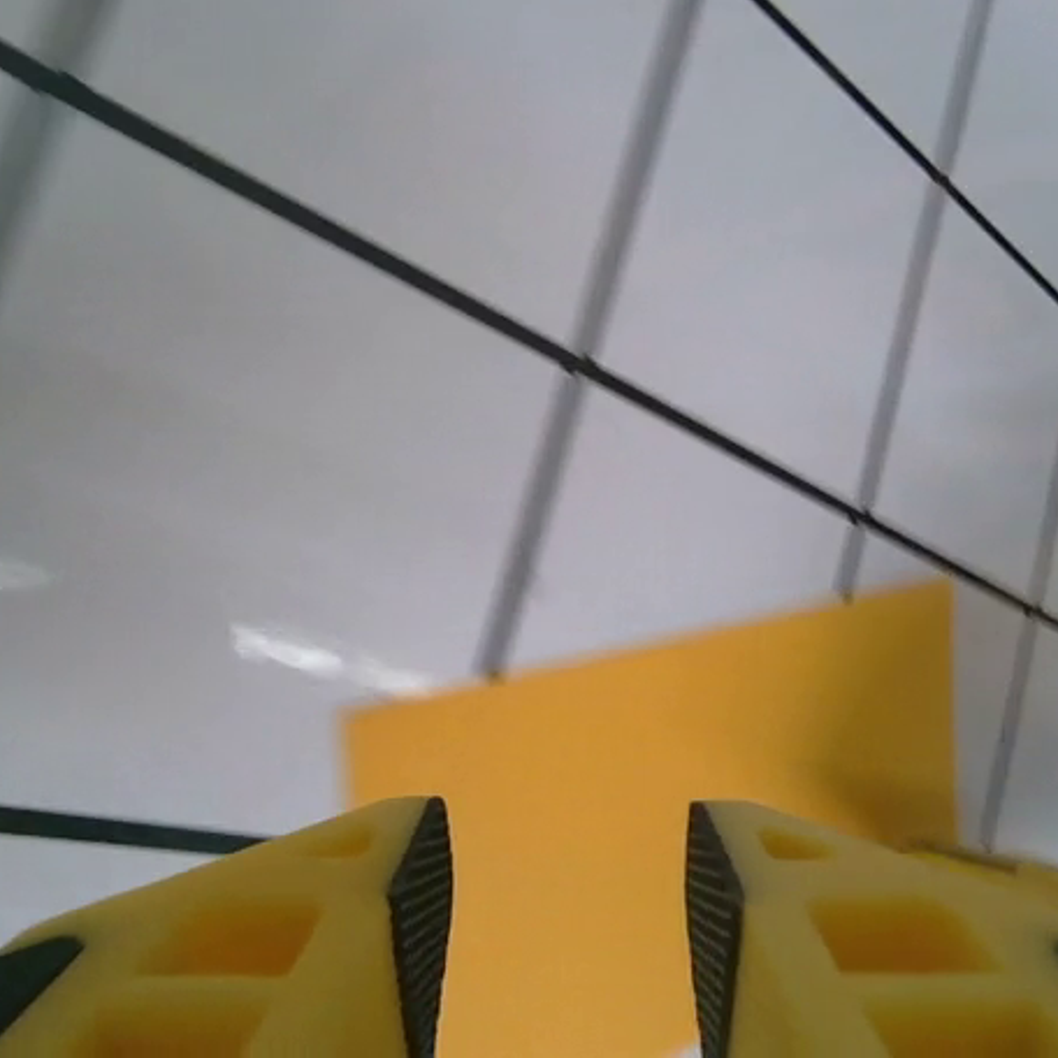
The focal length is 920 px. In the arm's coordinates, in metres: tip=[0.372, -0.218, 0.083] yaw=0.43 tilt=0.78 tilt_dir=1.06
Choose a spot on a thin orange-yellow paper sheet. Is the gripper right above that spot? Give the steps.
Thin orange-yellow paper sheet: pixel (815, 711)
Spot straight below the gripper: (288, 700)
Error right in the image ~ 0.137 m
Error up in the image ~ -0.023 m
Image right, in the arm's axes = (cos(yaw), sin(yaw)) = (cos(0.43), sin(0.43)) = (0.909, 0.417)
Image up, in the arm's axes = (-sin(yaw), cos(yaw)) = (-0.417, 0.909)
Move = error right * image right + error up * image up = 0.137 * (0.909, 0.417) + (-0.023) * (-0.417, 0.909) = (0.134, 0.036) m
New position = tip + move = (0.372, -0.218) + (0.134, 0.036) = (0.506, -0.182) m
Length of the move = sqrt(0.134**2 + 0.036**2) = 0.139 m
Lined up (within 0.02 m)? 0.139 >= 0.02, so no
